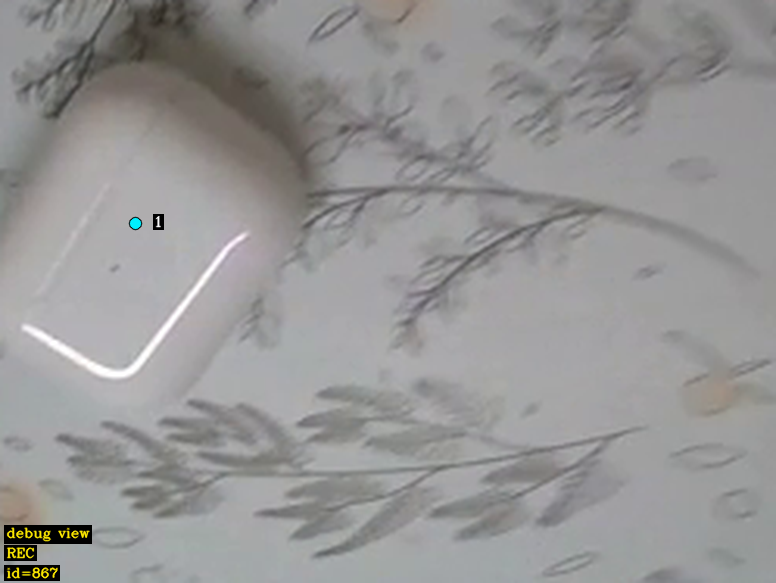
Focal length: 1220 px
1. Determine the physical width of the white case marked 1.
1.7 inches
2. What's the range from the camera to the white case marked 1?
8.0 inches
